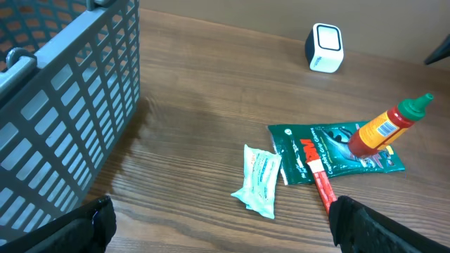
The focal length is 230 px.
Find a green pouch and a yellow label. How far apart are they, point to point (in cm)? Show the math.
Green pouch: at (328, 135), depth ≈ 51.8 cm
Yellow label: at (377, 130), depth ≈ 42.5 cm
Offset in the image plane ≈ 5.2 cm
Depth offset = 51.8 - 42.5 = 9.3 cm
Distance = sqrt(offset in the image plane^2 + depth offset^2) = sqrt(5.2^2 + 9.3^2) = 10.7 cm
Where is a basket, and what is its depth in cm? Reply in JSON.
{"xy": [69, 39], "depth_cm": 18.7}
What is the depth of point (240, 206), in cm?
40.3
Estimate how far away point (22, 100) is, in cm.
16.5
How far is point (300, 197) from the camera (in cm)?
43.3
